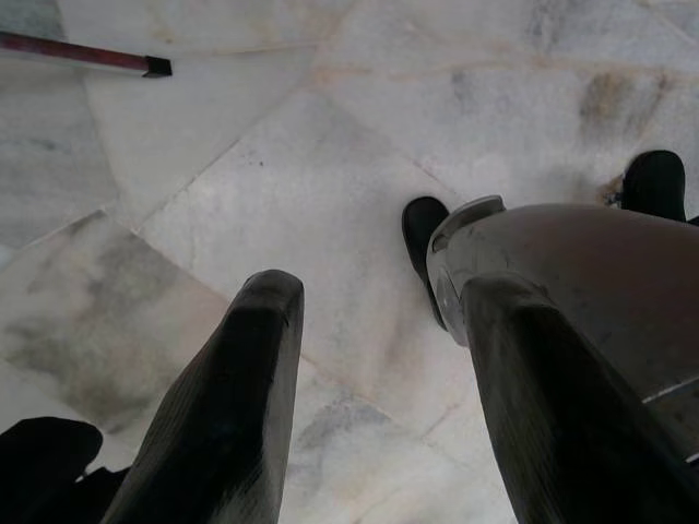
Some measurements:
Need depth of the point at (347, 386) from the camera. Measure in centimeters.
Roughly 66.5cm.
Need depth of the point at (352, 73) from the camera. Measure in centimeters.
Roughly 59.5cm.
Need depth of the point at (95, 323) from the camera. Measure in centimeters.
Roughly 68.0cm.
Need depth of the point at (379, 372) from the camera. Measure in centimeters.
Roughly 65.8cm.
Need depth of the point at (179, 99) from the camera. Measure in centimeters.
Roughly 61.3cm.
Need depth of the point at (295, 257) from the camera. Measure in centimeters.
Roughly 64.0cm.
